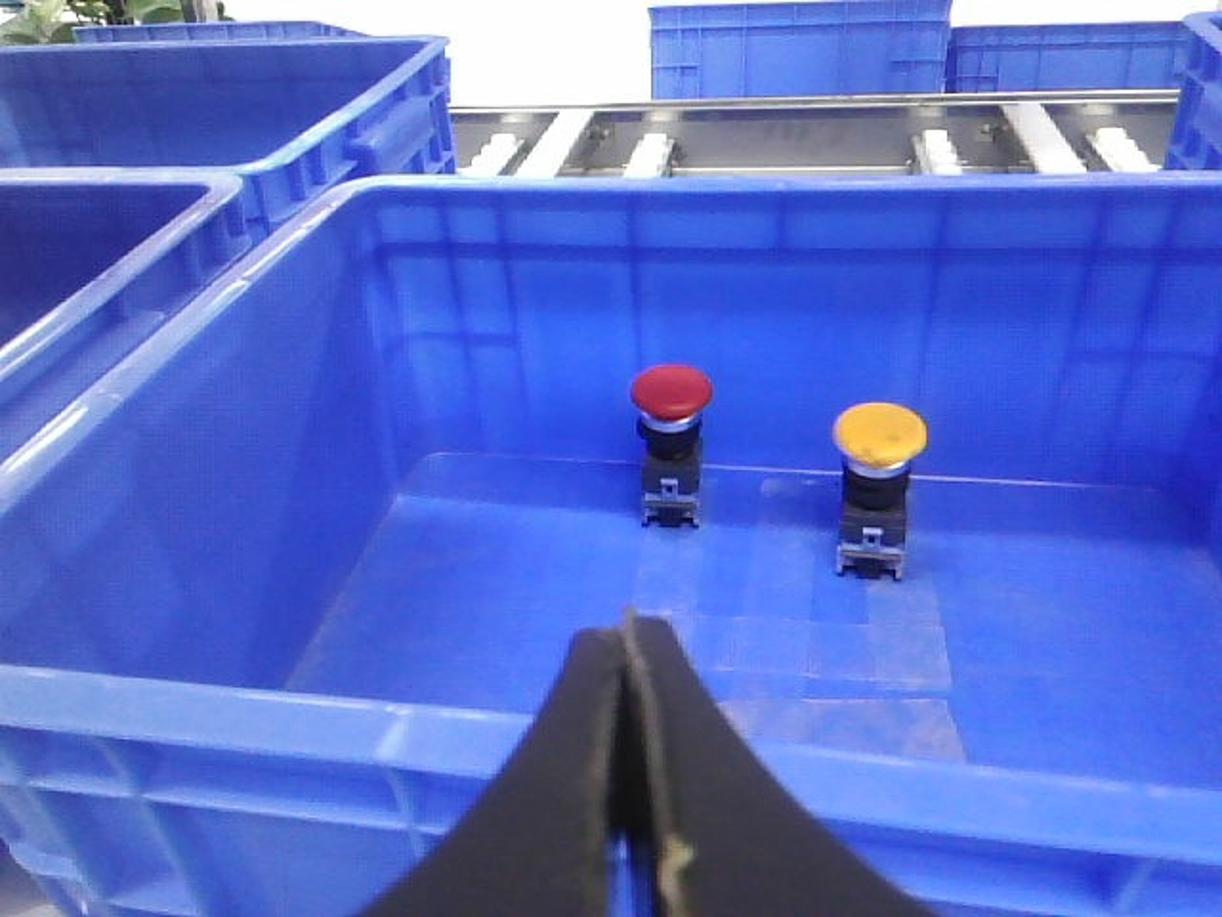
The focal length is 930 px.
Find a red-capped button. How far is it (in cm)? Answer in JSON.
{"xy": [673, 390], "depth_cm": 41.4}
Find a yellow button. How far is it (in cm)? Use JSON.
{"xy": [881, 434], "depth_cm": 37.9}
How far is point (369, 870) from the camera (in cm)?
21.1
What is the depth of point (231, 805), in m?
0.20
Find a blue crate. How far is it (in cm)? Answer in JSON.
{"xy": [829, 46], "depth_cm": 101.0}
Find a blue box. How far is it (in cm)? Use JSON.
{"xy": [312, 549], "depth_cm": 39.8}
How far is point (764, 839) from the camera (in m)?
0.07
